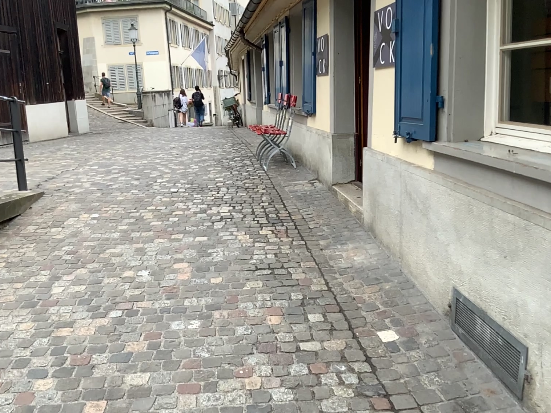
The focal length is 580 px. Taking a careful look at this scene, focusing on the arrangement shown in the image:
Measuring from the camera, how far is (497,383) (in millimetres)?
2447

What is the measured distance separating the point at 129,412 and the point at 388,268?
6.40ft

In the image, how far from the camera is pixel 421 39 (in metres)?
3.11

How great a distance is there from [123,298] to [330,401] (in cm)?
155

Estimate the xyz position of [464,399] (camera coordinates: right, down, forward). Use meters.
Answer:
(0.76, 0.78, 2.39)

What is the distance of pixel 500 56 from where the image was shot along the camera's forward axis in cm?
294

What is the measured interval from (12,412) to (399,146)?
247 cm

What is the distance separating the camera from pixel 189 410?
2.37 m

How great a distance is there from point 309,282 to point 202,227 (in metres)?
1.48

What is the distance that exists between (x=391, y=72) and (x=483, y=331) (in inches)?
70.3

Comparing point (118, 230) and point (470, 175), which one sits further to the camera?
point (118, 230)

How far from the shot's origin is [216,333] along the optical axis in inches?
118

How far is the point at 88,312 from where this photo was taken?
327cm

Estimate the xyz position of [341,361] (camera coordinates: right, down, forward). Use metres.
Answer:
(0.31, 0.72, 2.73)

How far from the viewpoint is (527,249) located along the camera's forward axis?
2174 mm

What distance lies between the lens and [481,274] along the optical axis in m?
2.56

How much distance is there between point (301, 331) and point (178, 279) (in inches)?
41.2

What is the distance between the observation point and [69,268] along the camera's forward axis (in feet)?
12.9

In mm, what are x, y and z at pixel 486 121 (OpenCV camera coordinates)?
(1082, -437, 3021)
